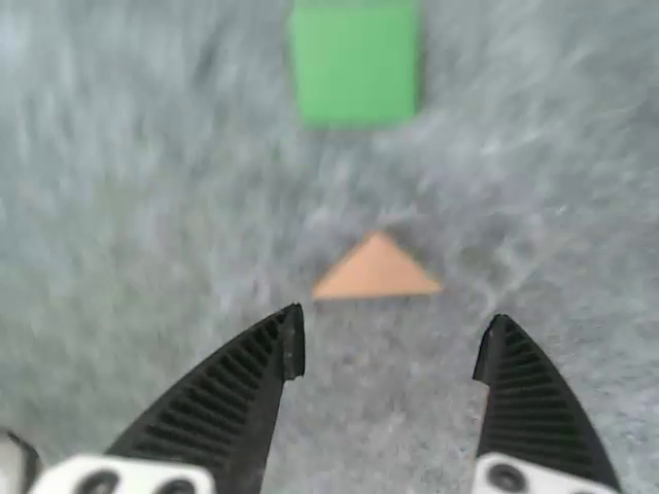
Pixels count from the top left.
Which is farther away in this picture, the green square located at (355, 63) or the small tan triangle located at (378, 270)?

the small tan triangle

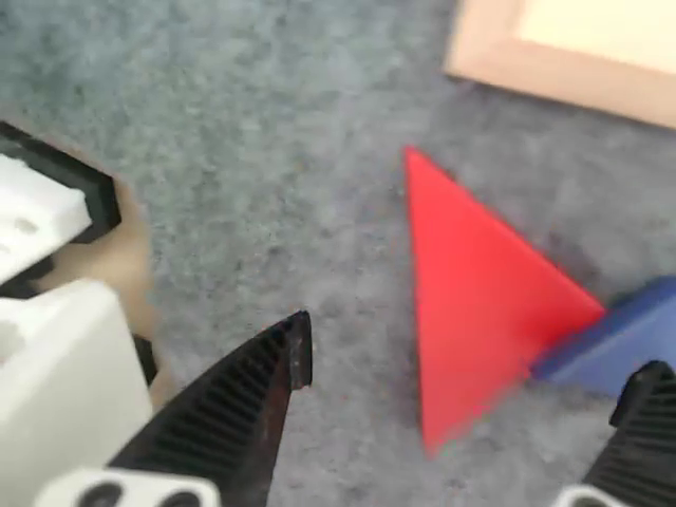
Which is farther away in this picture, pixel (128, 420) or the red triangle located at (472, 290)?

the red triangle located at (472, 290)

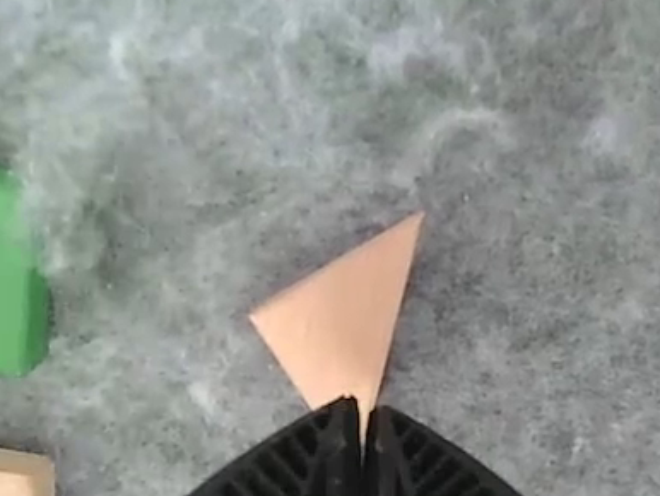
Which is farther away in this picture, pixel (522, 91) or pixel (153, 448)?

pixel (153, 448)

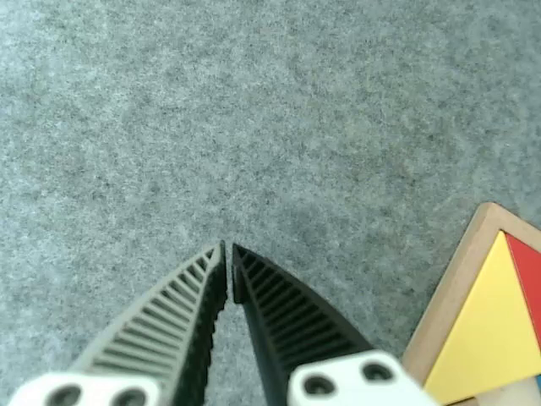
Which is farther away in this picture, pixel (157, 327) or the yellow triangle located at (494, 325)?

the yellow triangle located at (494, 325)

